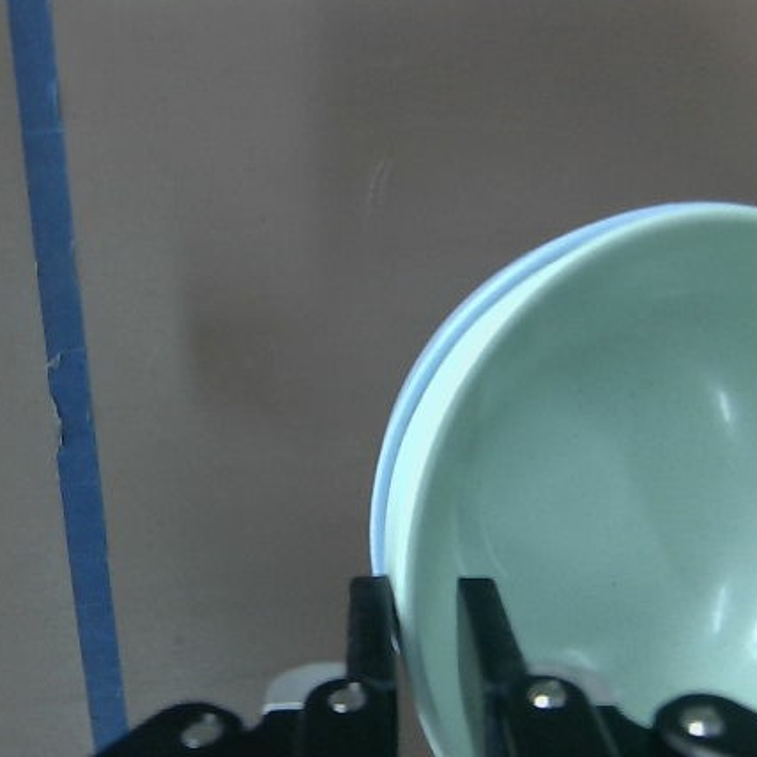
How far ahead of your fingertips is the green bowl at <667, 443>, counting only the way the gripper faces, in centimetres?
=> 6.3 centimetres
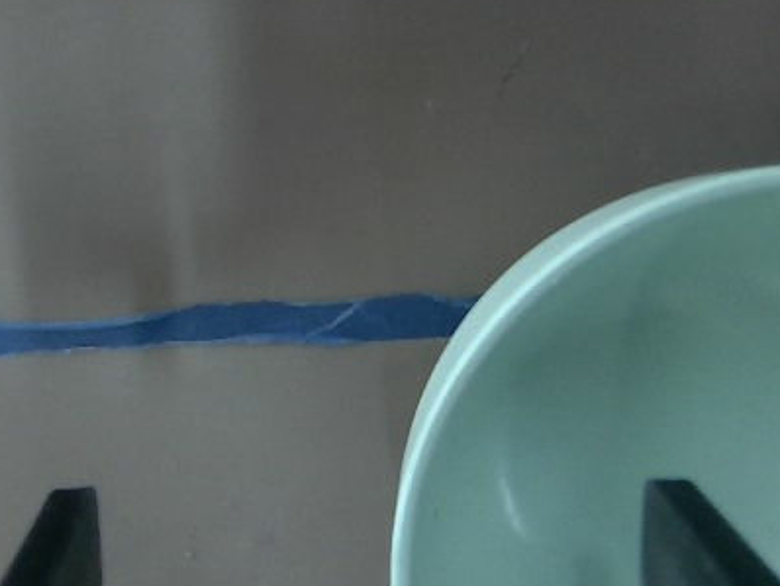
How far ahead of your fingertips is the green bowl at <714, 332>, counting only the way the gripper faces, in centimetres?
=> 3.6 centimetres
